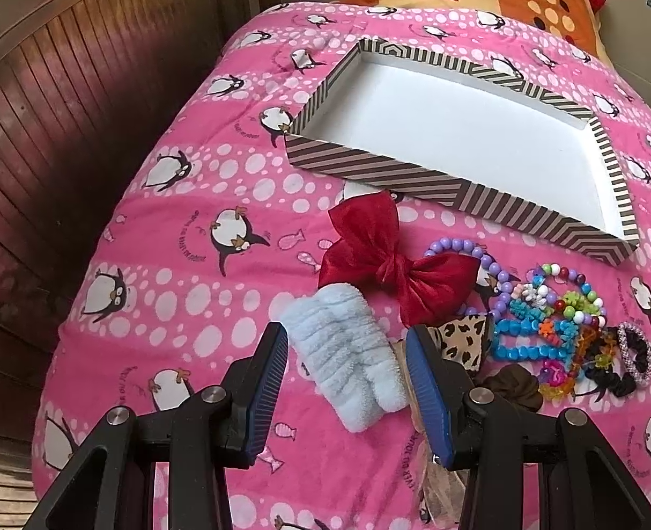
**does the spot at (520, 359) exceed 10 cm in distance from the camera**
yes

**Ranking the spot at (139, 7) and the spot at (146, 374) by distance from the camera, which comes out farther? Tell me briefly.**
Probably the spot at (139, 7).

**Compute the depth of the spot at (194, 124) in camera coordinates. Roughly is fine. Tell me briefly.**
31 cm.

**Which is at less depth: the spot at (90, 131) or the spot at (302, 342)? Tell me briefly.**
That's the spot at (302, 342).

